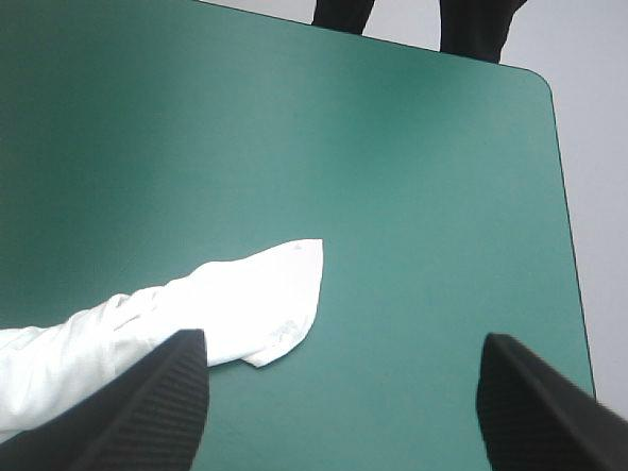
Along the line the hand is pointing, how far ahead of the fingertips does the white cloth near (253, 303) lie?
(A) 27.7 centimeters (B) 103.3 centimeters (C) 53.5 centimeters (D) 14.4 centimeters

A

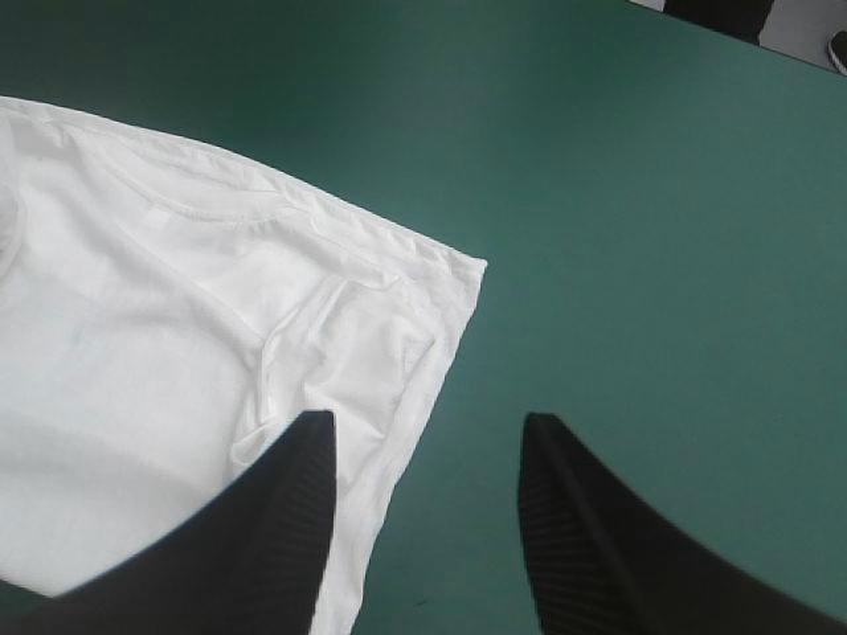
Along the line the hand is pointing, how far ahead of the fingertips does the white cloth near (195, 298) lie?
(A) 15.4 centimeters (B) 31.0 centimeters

B

